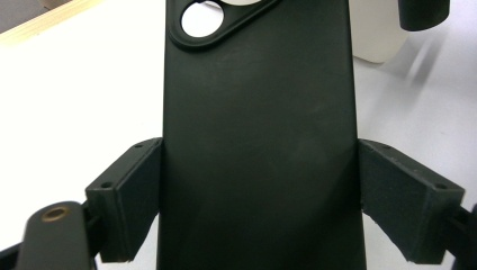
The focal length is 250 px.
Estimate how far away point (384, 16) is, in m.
0.22
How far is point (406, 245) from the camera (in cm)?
6.7
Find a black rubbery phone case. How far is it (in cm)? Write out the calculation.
Pixel: (260, 207)
Edges: (163, 135), (356, 135)
Size in pixels = 356 - 163 = 193 px
Actual size ≈ 7.2 cm
Distance from the camera = focal length · actual size / size in pixels = 250 · 7.2 / 193 = 9.3 cm
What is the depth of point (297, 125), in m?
0.09
